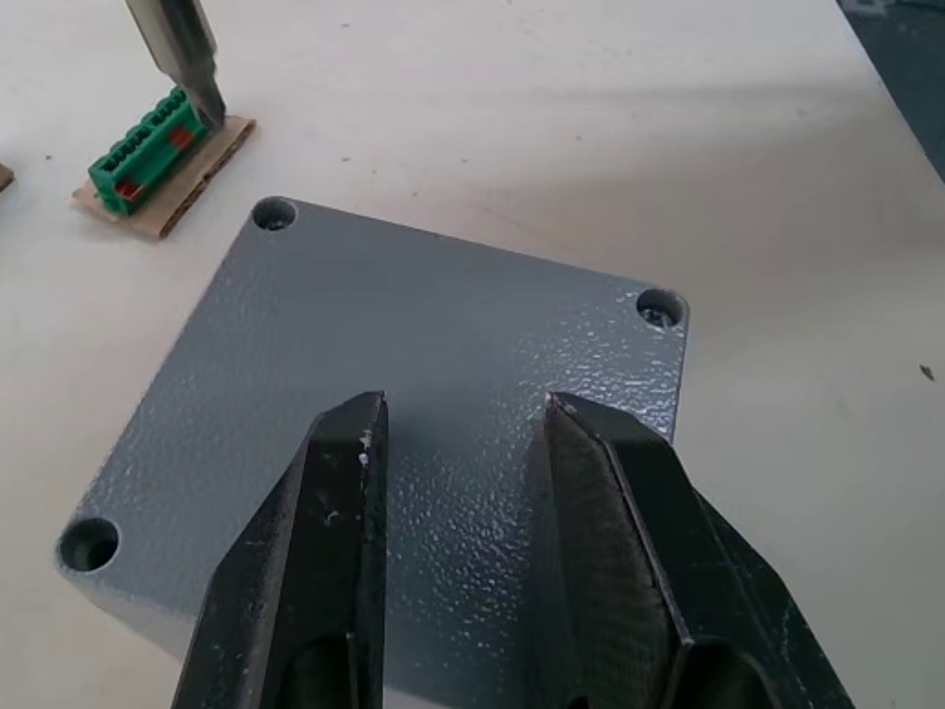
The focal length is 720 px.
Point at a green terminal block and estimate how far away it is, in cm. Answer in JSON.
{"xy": [154, 141], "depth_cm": 18.8}
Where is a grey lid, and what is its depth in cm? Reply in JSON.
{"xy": [416, 436], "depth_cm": 10.6}
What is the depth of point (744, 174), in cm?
20.3
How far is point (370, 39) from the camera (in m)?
0.235
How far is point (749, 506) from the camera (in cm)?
14.7
